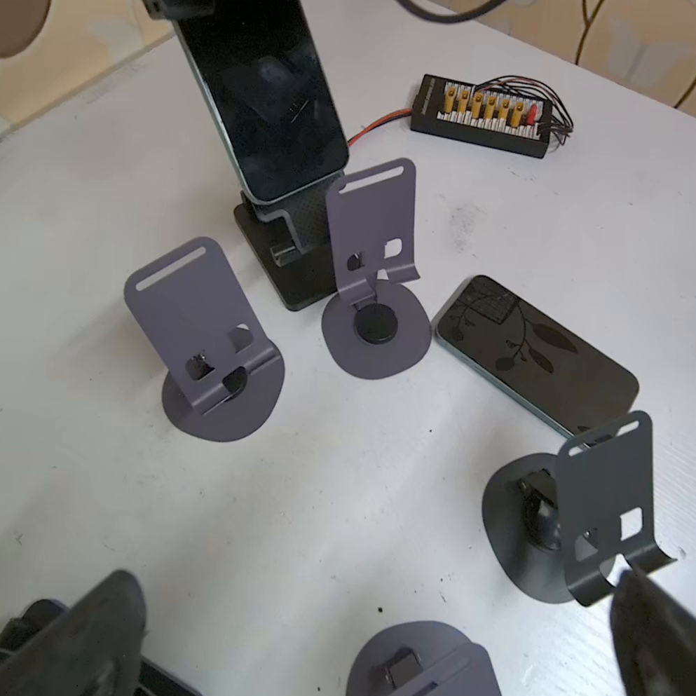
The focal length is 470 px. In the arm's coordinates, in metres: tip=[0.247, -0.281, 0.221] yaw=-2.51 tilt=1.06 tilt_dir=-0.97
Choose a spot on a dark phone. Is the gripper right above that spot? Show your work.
Dark phone: pixel (279, 106)
Where the gripper would land: (360, 641)
Error right in the picture ~ -0.054 m
Error up in the picture ~ 0.241 m
Picture right, in the arm's axes = (cos(yaw), sin(yaw)) = (cos(-2.51), sin(-2.51)) = (-0.807, -0.590)
Picture up, in the arm's axes = (-sin(yaw), cos(yaw)) = (0.590, -0.807)
Move = error right * picture right + error up * picture up = -0.054 * (-0.807, -0.590) + 0.241 * (0.590, -0.807) = (0.186, -0.163) m
Target = tip + move = (0.247, -0.281) + (0.186, -0.163) = (0.433, -0.444) m
Length of the move = sqrt(0.186**2 + (-0.163)**2) = 0.247 m
Lined up (within 0.02 m)? 0.247 >= 0.02, so no
